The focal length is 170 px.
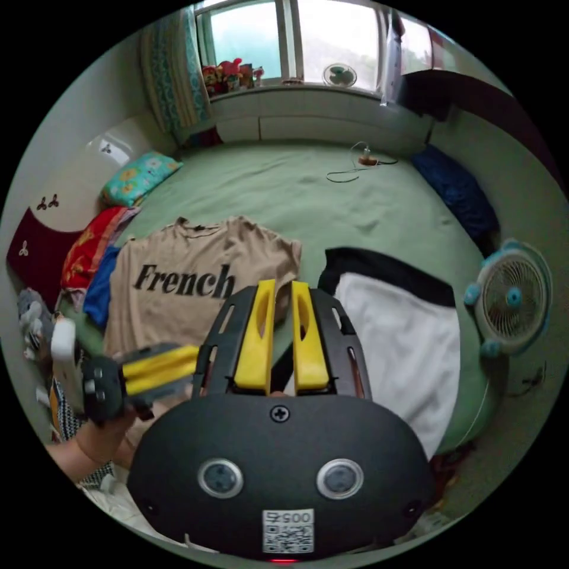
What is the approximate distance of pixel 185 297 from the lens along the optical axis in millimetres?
410

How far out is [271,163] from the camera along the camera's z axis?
80.0 centimetres

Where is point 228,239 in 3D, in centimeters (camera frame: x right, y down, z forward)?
(-17.7, -14.8, 47.3)

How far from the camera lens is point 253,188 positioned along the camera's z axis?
2.147 feet

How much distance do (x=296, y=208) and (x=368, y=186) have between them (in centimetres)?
40.2

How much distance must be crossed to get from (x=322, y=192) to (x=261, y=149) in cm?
77.3

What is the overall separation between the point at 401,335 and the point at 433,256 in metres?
0.433

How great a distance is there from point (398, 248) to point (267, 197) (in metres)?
0.514

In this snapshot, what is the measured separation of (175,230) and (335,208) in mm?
608

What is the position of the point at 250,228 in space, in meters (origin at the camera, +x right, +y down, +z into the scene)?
(-0.113, -0.184, 0.489)

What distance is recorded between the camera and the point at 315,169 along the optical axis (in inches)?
28.66

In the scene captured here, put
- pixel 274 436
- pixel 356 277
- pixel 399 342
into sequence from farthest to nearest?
pixel 356 277 > pixel 399 342 > pixel 274 436

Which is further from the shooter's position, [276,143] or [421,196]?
[276,143]

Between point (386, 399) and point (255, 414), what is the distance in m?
0.211

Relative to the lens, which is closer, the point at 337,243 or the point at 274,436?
the point at 274,436

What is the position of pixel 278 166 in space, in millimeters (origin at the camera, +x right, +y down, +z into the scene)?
(-47, -665, 770)

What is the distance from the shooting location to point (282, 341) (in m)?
0.339

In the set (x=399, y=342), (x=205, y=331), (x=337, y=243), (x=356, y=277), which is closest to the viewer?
(x=399, y=342)

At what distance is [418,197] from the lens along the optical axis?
600mm

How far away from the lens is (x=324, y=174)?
2.286 feet

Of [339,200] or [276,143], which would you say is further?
[276,143]

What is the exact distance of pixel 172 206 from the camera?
645 mm

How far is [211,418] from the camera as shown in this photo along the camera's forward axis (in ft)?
0.135
